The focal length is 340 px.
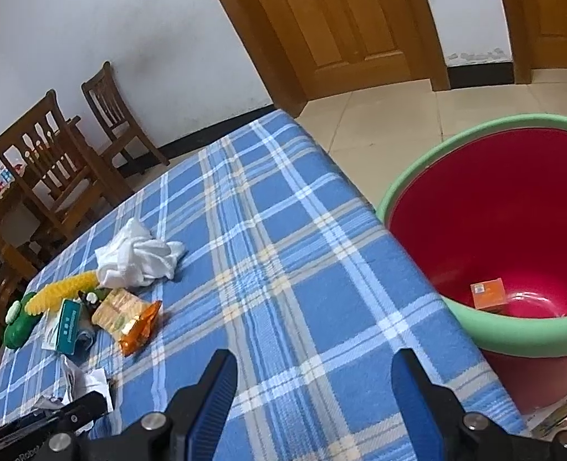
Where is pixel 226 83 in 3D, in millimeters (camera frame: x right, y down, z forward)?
(-351, -886, 1890)

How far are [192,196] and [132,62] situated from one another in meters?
2.064

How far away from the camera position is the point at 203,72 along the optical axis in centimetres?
186.8

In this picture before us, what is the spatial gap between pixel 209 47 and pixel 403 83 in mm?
1117

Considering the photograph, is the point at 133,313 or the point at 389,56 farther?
the point at 389,56

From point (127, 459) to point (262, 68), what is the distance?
1.944 meters

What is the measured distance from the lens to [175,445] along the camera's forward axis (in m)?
0.069

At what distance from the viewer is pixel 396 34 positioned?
61.18 inches

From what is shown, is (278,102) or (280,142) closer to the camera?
(280,142)

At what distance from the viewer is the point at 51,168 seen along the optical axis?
1.275 metres

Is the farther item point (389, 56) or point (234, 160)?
point (389, 56)

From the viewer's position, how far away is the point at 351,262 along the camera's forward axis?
0.667 ft

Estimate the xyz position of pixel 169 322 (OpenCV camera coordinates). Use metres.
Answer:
(-0.089, 0.068, 0.244)

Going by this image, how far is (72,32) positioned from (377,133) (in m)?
2.192

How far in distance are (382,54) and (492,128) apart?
66.59 inches

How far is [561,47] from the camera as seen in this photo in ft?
3.851

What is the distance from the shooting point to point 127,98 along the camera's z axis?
211.1 cm

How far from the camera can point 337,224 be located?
0.771 feet

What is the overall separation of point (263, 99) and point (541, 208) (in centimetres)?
182.9

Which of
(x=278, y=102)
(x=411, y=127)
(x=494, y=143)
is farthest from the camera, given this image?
(x=278, y=102)

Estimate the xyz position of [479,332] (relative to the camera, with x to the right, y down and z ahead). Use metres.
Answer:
(0.105, 0.053, 0.154)

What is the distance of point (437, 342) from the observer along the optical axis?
0.466 feet

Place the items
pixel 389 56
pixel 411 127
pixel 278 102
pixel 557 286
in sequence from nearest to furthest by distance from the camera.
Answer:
pixel 557 286
pixel 411 127
pixel 389 56
pixel 278 102
